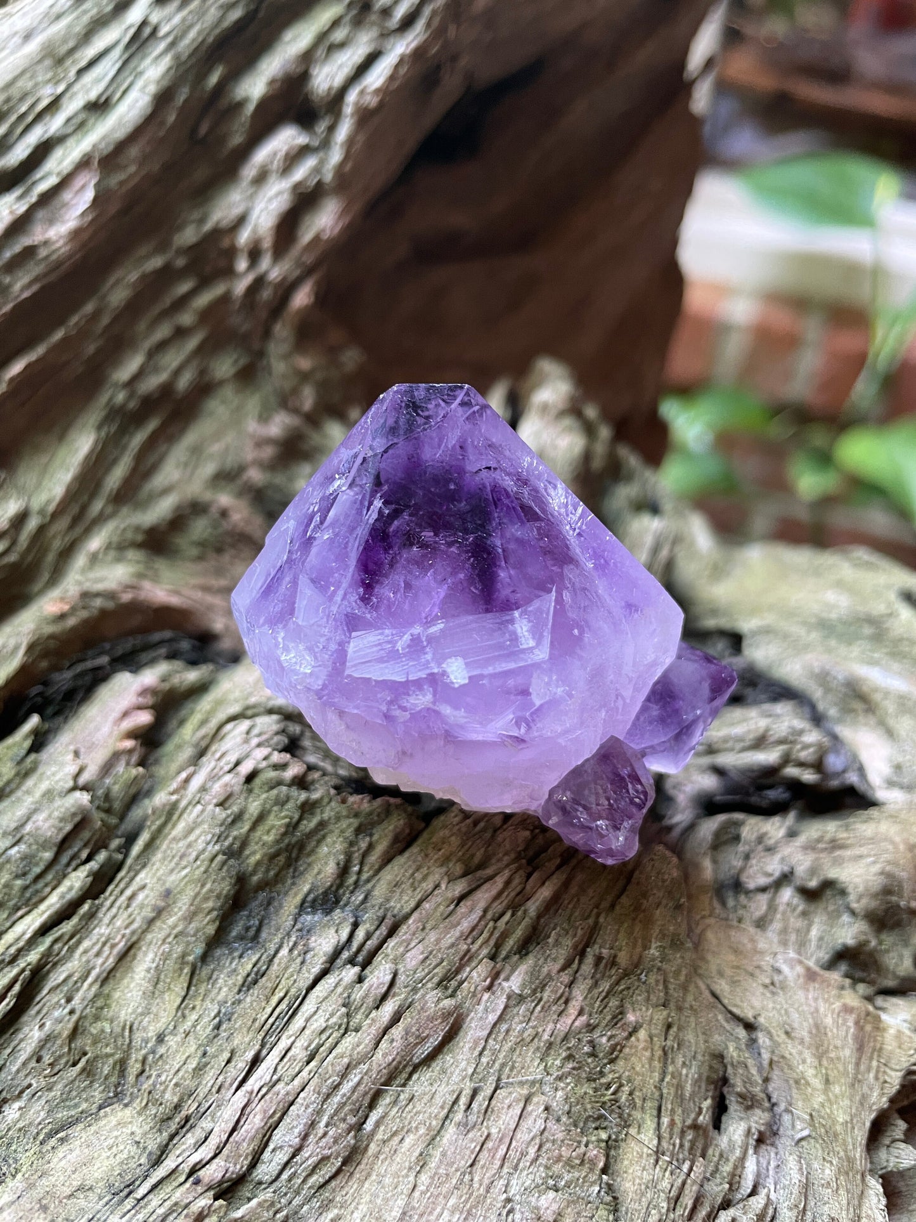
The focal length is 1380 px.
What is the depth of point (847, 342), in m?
0.65
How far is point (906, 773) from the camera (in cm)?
34.4
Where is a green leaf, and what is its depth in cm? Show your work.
Pixel: (825, 187)
Edges: (739, 180), (900, 189)
Span in the image = sqrt((900 - 739)**2 + (189 - 180)**2) = 161 px
Physical span ~ 6.5 cm
Depth = focal length * physical span / span in the image = 1380 * 6.5 / 161 = 55.7 cm
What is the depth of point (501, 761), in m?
0.29
